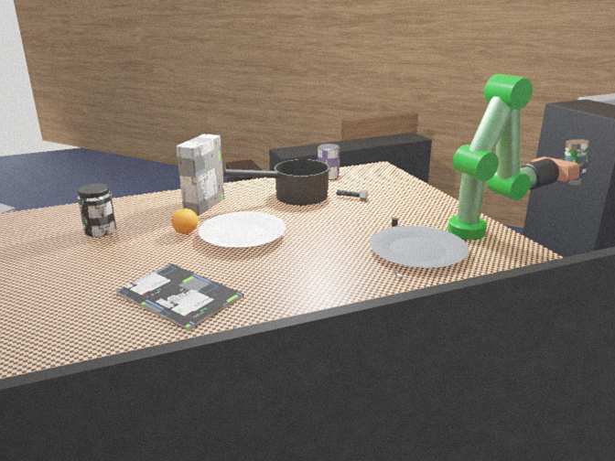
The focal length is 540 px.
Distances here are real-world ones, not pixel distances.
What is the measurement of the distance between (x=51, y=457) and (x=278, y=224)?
91.7 cm

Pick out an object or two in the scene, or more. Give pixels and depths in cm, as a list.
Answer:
- bolt (353, 194): 168.4 cm
- jar (96, 210): 140.7 cm
- can (330, 158): 182.7 cm
- box (200, 173): 154.8 cm

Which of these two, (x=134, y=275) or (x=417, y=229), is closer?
(x=134, y=275)

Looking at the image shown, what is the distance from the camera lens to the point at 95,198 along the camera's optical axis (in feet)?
4.590

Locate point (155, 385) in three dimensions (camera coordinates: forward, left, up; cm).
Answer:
(64.8, 18.5, -18.8)

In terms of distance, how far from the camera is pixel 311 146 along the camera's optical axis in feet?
9.549

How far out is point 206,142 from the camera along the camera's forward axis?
61.01 inches

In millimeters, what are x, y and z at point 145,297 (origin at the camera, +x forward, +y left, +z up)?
(1142, 346, -144)

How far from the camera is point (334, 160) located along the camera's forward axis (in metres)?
1.834

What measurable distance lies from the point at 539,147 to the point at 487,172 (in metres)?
0.958

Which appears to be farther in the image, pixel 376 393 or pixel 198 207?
pixel 198 207

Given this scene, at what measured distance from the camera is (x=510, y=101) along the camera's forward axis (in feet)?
4.298

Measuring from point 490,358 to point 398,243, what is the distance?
56.3 cm

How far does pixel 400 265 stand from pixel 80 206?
33.30 inches

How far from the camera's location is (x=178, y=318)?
1.070 metres

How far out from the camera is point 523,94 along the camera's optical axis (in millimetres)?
1324

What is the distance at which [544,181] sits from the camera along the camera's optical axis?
150.1 cm

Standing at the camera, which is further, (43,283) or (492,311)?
(43,283)
